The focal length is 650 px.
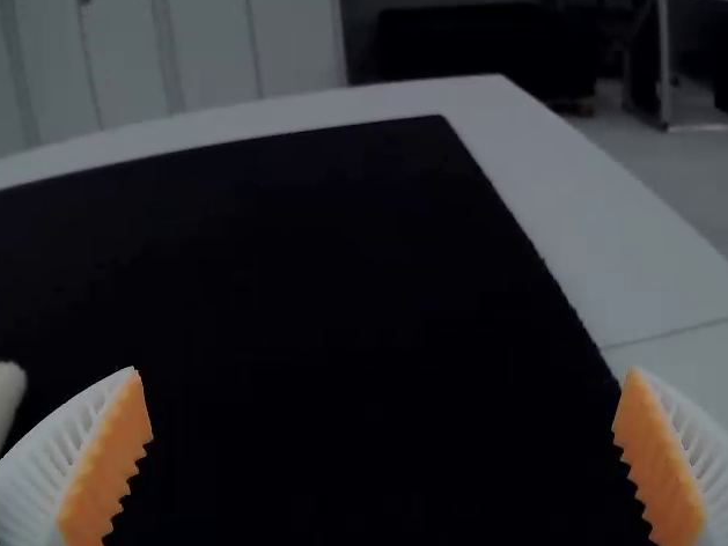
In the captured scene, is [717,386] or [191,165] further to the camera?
[191,165]

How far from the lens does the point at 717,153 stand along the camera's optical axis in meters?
2.624

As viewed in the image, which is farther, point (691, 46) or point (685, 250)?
point (691, 46)

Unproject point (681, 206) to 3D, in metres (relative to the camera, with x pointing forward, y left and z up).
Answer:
(2.149, -1.203, 0.259)

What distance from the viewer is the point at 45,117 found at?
10.441ft

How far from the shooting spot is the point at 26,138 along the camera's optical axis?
3.238 m

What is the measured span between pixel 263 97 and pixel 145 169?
2503 millimetres

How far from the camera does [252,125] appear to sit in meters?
0.935

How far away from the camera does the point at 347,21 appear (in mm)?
3603

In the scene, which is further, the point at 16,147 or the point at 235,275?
the point at 16,147

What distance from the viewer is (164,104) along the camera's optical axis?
10.410 feet

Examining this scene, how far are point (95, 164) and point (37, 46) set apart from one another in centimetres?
278.8

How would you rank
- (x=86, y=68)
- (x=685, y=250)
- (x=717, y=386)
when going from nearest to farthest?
(x=717, y=386) → (x=685, y=250) → (x=86, y=68)

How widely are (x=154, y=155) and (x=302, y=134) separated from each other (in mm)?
214

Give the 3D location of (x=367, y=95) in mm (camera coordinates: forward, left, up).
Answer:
(1017, -5, 291)

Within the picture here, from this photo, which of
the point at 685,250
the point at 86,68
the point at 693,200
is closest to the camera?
the point at 685,250

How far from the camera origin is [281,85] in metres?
3.138

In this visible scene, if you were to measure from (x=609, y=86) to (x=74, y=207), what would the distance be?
363.3 cm

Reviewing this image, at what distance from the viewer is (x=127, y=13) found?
2.902 meters

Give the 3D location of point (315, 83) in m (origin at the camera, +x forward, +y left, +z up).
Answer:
(3.141, 0.250, 0.967)

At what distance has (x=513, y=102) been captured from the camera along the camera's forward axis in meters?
0.936

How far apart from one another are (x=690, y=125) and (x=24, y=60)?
3734 millimetres

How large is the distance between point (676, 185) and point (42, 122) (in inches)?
131.19
